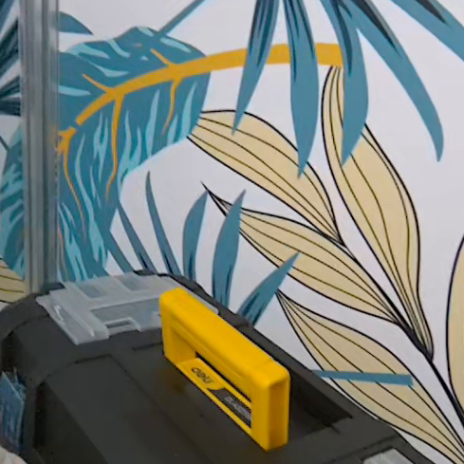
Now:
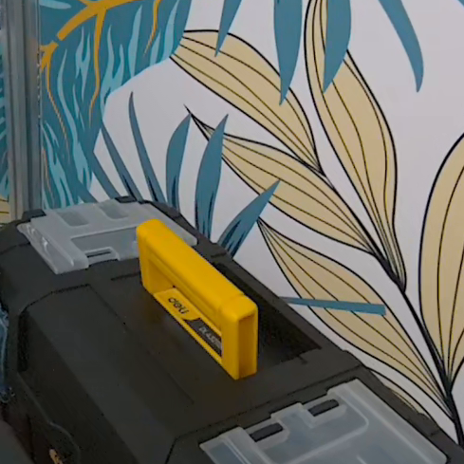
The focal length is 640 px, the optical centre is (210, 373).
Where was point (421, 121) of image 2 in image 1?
[442, 190]
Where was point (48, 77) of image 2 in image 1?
[66, 160]
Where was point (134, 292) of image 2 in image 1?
[156, 363]
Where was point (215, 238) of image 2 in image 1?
[235, 310]
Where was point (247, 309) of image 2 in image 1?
[278, 375]
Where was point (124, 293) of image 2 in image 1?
[146, 364]
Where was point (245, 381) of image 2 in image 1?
[276, 452]
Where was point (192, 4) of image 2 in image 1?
[209, 87]
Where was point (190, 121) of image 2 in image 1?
[207, 198]
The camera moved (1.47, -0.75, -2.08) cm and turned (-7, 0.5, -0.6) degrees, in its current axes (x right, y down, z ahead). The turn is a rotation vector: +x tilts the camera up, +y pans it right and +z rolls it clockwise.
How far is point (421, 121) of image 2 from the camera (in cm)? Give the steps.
Same point in image 1: (442, 190)
Lens distortion: small, but non-square pixels can throw off triangulation
Depth ~ 51.6 cm
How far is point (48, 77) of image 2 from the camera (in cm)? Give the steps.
Same point in image 1: (66, 160)
Lens distortion: small, but non-square pixels can throw off triangulation
Depth ~ 78.6 cm
